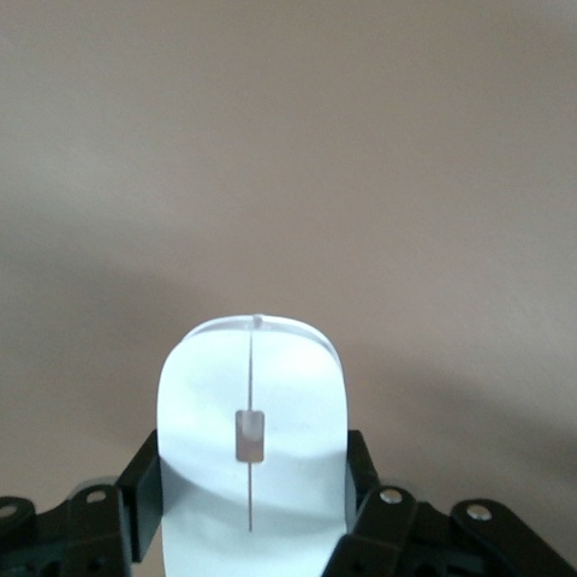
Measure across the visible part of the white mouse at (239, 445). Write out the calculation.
True size ≈ 5.4 cm
Endpoints: (159, 445), (346, 445)
Size in pixels = 346 − 159 = 187 px
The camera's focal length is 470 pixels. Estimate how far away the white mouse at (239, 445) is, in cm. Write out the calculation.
Distance = focal length × true size ÷ size in pixels = 470 × 5.4 ÷ 187 = 13.6 cm
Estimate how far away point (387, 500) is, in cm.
11.4
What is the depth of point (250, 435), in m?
0.13
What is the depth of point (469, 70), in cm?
28.1
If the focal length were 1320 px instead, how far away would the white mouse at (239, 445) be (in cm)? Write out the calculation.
Distance = focal length × true size ÷ size in pixels = 1320 × 5.4 ÷ 187 = 38.1 cm
